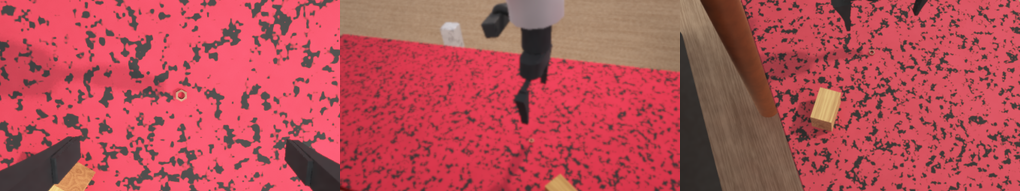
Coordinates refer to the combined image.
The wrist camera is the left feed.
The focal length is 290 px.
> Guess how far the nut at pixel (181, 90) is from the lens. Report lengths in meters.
0.255 m
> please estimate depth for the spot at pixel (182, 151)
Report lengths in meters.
0.271 m
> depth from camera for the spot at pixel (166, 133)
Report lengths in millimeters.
269 mm
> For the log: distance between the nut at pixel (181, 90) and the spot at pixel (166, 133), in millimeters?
45 mm
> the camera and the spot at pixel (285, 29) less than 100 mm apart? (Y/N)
N
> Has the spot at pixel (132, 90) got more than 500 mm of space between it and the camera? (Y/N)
N
